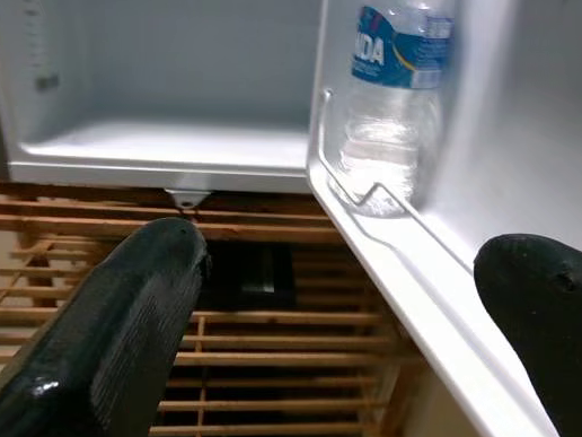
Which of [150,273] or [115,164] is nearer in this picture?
[150,273]

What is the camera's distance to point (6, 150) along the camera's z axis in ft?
1.54

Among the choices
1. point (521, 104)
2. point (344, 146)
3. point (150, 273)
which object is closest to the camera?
point (150, 273)

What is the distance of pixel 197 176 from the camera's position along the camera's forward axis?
48.8 cm

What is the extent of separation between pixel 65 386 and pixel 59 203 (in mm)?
458

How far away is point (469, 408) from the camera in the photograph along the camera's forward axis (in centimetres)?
18.3

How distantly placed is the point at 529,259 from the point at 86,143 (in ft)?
1.69

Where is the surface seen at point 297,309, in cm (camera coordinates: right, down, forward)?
(0.9, 12.5, 63.0)

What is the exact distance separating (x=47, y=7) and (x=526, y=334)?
1.971 feet

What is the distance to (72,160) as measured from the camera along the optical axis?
1.576 ft

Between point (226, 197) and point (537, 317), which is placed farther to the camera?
point (226, 197)

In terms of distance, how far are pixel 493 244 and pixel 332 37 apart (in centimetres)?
28.5

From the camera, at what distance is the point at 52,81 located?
0.55 metres

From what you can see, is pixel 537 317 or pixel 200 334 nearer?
pixel 537 317

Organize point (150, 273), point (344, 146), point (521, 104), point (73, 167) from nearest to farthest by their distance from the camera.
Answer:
point (150, 273)
point (521, 104)
point (344, 146)
point (73, 167)

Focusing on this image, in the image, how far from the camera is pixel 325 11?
1.127 feet

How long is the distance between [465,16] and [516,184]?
0.11 metres

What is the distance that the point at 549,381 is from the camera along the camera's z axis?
81 mm

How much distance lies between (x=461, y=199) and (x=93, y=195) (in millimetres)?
379

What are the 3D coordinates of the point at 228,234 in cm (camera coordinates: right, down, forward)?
(-6.2, 1.6, 46.1)

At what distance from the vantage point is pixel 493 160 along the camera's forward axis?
0.27 m

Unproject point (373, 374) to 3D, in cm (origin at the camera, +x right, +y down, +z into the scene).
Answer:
(13.0, 24.4, 71.5)

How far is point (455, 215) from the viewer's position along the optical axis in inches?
11.94
